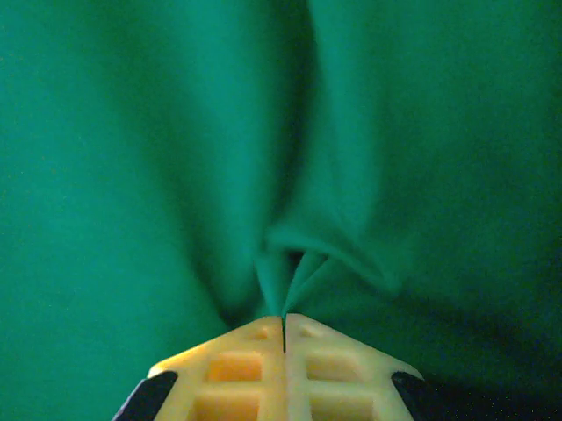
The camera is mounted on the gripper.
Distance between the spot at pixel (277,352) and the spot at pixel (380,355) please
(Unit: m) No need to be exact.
approx. 0.02 m

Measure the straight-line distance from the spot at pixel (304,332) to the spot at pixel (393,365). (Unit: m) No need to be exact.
approx. 0.02 m

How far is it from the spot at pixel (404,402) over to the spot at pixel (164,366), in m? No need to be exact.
approx. 0.04 m

